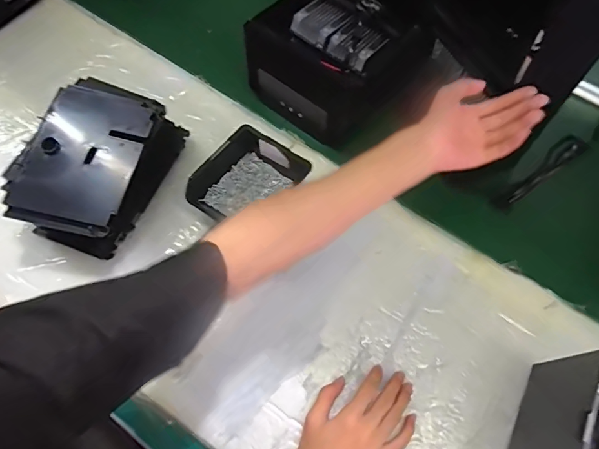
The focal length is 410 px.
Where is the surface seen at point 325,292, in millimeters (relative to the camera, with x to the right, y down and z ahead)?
(35, 88, 532)

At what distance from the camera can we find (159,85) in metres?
0.686

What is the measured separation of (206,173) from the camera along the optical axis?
560 mm

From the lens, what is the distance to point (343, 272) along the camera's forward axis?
54.4 cm

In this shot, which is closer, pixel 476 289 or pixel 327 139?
pixel 476 289

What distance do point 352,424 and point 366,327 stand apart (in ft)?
0.400

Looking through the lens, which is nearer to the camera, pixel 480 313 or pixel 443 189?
pixel 480 313

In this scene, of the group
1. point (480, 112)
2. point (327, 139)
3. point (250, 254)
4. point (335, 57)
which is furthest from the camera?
point (327, 139)

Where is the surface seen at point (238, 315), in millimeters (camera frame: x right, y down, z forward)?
(-74, 113, 516)

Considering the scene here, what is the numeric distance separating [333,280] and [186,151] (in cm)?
29.8

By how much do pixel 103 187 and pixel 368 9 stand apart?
1.453ft

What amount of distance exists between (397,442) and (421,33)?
1.705 ft

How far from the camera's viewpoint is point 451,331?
51.6 cm

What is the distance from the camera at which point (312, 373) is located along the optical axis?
1.625 feet

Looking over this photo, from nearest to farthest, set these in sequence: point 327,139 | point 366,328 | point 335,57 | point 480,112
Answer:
point 480,112
point 366,328
point 335,57
point 327,139

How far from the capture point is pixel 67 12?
0.796 meters

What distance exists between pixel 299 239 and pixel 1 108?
1.904ft

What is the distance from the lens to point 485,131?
459 mm

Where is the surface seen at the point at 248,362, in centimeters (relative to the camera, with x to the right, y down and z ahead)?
(-6.0, 16.6, 49.9)

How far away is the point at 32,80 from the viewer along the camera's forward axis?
69.7cm

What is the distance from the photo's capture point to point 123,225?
0.531m

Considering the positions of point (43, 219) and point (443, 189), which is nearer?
point (43, 219)

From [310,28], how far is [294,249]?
0.391 metres
